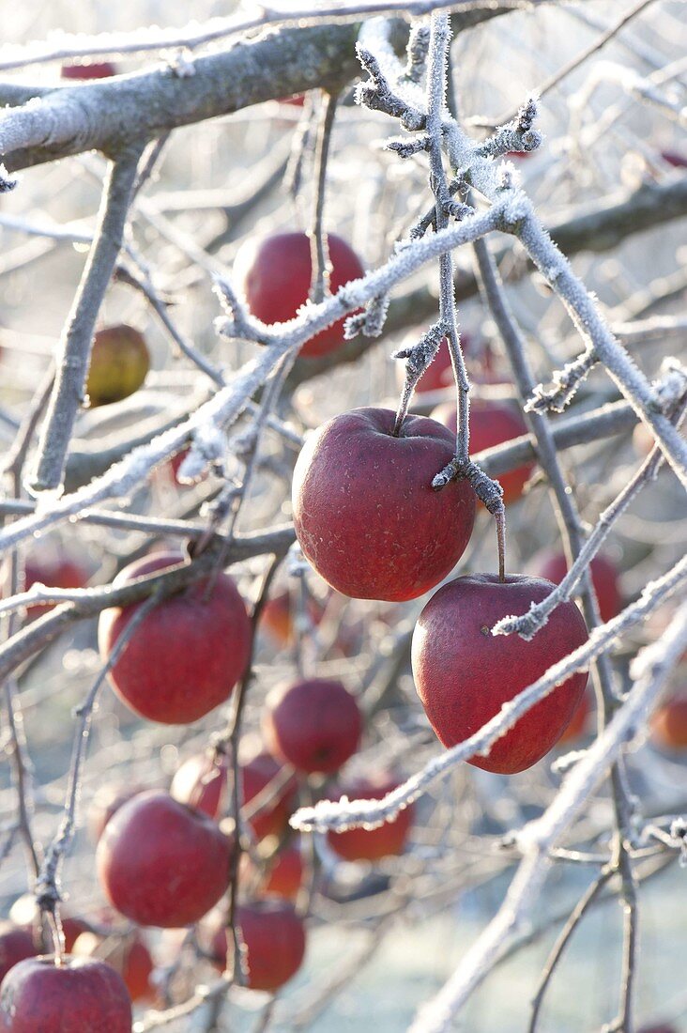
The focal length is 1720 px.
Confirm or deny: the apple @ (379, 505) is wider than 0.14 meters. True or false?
false
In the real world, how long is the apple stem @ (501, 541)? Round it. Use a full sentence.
The object referred to as the apple stem @ (501, 541) is roughly 0.03 meters long.
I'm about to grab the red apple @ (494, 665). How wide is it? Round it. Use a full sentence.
The width across the red apple @ (494, 665) works out to 0.06 meters.
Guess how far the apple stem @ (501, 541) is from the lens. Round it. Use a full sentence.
The apple stem @ (501, 541) appears at a camera distance of 0.64 meters.
